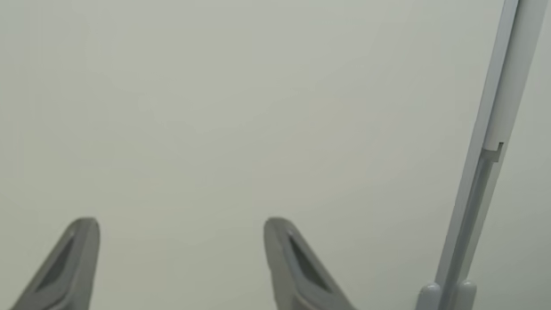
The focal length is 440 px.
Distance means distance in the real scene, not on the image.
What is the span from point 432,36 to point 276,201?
0.338 metres

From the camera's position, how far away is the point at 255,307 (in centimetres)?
72.8

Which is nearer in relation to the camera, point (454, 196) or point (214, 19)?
point (214, 19)

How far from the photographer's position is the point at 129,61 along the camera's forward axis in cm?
57.1

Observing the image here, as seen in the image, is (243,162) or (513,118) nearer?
(243,162)

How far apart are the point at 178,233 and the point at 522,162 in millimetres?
614

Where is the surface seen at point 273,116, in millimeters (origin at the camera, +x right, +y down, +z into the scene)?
(-4, -57, 660)

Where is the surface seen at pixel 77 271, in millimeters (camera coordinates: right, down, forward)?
(-39, 23, 80)

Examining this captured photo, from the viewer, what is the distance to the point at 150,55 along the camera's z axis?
22.80 inches

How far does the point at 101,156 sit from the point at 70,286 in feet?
1.798

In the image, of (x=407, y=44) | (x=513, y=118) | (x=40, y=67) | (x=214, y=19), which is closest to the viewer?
(x=40, y=67)

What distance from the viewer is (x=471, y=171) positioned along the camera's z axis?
81.0 cm

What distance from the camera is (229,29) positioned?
60.9cm

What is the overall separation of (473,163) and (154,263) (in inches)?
22.06

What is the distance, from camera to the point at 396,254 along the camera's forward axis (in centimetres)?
80.1

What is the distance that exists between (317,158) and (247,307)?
0.276 metres

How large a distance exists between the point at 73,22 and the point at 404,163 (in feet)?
1.789

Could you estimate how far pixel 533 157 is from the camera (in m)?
0.849

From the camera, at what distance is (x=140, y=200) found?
0.617 m

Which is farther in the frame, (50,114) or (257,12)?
(257,12)

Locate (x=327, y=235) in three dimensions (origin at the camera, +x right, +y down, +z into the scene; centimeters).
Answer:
(8.5, 13.4, 74.1)

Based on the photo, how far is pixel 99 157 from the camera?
1.910 ft

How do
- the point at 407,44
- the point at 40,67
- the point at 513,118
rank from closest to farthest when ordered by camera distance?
the point at 40,67
the point at 407,44
the point at 513,118
